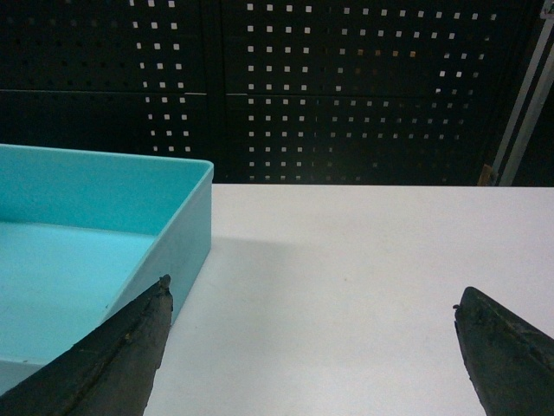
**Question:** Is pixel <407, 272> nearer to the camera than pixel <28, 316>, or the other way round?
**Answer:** Pixel <28, 316>

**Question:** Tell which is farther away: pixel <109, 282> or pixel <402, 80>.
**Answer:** Pixel <402, 80>

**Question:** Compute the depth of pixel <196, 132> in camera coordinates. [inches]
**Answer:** 30.2 in

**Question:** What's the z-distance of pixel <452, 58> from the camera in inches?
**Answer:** 28.7 in

